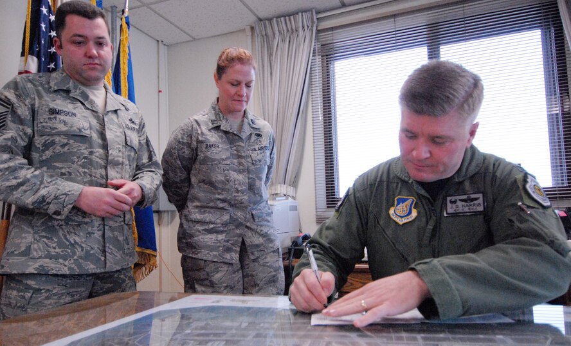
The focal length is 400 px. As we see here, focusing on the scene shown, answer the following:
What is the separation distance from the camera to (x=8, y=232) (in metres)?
1.41

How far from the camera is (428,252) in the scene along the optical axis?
1.02 m

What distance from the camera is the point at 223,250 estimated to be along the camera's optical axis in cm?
169

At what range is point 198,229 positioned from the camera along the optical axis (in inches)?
67.1

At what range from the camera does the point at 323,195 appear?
3254 mm

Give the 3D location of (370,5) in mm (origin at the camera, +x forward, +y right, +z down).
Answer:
(3123, 658, -1294)

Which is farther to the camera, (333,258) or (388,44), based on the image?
(388,44)

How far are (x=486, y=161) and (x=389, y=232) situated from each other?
31 centimetres

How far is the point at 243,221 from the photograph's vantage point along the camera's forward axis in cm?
177

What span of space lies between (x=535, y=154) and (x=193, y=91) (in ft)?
9.10

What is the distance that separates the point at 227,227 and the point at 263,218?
183 mm

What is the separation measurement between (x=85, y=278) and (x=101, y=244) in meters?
0.12

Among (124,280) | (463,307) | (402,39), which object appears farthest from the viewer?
(402,39)

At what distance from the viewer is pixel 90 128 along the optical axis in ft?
4.71

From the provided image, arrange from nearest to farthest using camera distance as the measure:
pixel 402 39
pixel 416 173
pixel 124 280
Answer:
pixel 416 173 < pixel 124 280 < pixel 402 39

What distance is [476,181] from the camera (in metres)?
1.02

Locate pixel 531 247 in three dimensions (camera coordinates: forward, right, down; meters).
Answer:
(0.80, 0.49, 0.15)

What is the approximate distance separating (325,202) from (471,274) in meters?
2.50

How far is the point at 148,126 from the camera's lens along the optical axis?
11.5 ft

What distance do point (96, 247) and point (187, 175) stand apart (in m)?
0.57

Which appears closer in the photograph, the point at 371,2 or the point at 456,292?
the point at 456,292

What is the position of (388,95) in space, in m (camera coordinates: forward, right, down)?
(3.12, 0.80, -0.60)

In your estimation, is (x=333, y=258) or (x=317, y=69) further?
(x=317, y=69)
